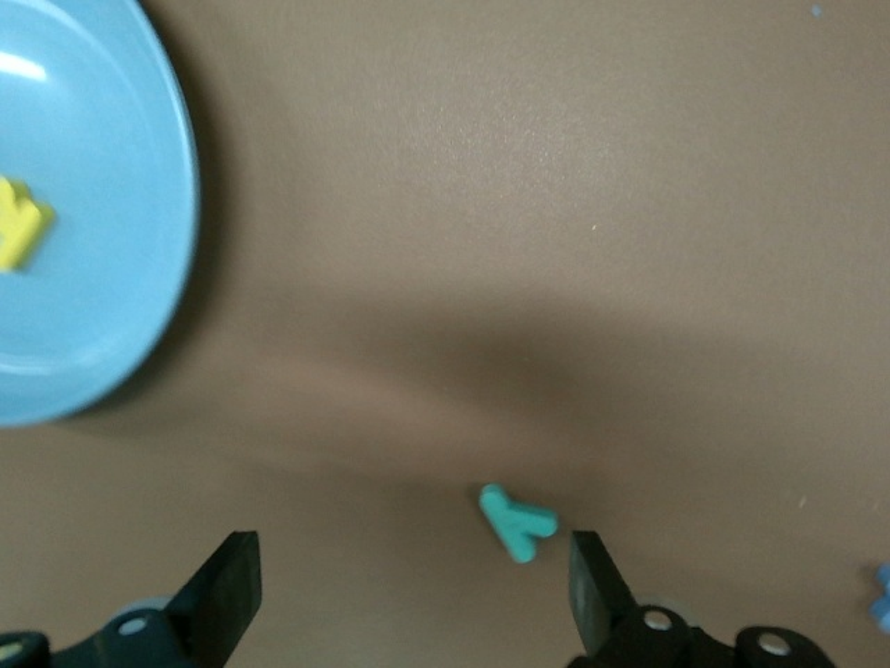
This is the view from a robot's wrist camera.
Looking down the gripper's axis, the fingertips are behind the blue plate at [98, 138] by 5 cm.
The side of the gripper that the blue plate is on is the left.
